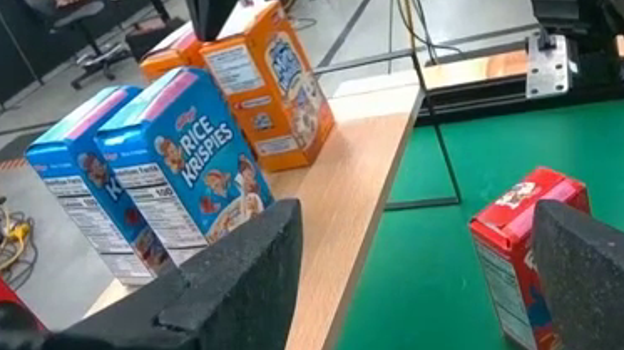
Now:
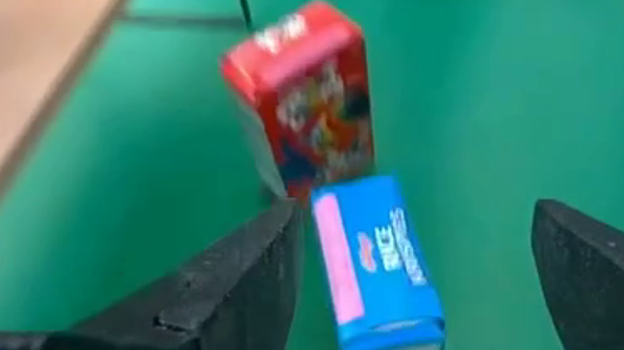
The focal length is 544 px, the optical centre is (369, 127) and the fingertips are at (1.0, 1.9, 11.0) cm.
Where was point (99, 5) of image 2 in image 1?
[377, 192]
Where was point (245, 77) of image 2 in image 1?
[496, 232]
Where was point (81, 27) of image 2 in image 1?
[367, 209]
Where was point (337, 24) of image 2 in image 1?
[561, 181]
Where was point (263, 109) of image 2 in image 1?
[514, 255]
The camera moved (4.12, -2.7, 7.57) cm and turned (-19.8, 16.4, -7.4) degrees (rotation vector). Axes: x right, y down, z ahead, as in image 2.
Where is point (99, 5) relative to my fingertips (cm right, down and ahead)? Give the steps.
Same point in image 1: (377, 192)
Lens distortion: small
With the camera's turn undone = (377, 192) rotated by (19.8, -16.4, 7.4) degrees = (219, -11)
Shift in x = 219 - 99 = 120 px
Pixels from centre = 219 - 369 = -150 px
Depth = (focal length · move right - pixels from centre · move ahead) / shift = (544 · 4.12 - (-150) · 7.57) / 120 = (2241.28 - (-1135.5)) / 120 = 3376.78 / 120 = 28.1 cm
Right of the camera = (x - centre x) · depth / focal length = (99 - 369) · 28.1 / 544 = -13.9 cm
Down from the camera = (y - centre y) · depth / focal length = (5 - 127) · 28.1 / 544 = -6.3 cm
Offset = (right, down, depth) - fingertips = (-13.9, -6.3, 28.1) - (1.0, 1.9, 11.0) = (-14.9, -8.2, 17.1) cm
Would the fingertips close on that exact spot? no
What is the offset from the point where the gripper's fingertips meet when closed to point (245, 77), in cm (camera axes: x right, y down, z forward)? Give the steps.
Same point in image 1: (496, 232)
Lens distortion: small
With the camera's turn undone = (496, 232) rotated by (19.8, -16.4, 7.4) degrees = (335, 46)
Shift in x = 335 - 245 = 90 px
Pixels from centre = 335 - 369 = -34 px
Depth = (focal length · move right - pixels from centre · move ahead) / shift = (544 · 4.12 - (-34) · 7.57) / 90 = (2241.28 - (-257.38)) / 90 = 2498.66 / 90 = 27.8 cm
Right of the camera = (x - centre x) · depth / focal length = (245 - 369) · 27.8 / 544 = -6.3 cm
Down from the camera = (y - centre y) · depth / focal length = (77 - 127) · 27.8 / 544 = -2.6 cm
Offset = (right, down, depth) - fingertips = (-6.3, -2.6, 27.8) - (1.0, 1.9, 11.0) = (-7.3, -4.5, 16.8) cm
Would the fingertips close on that exact spot? no
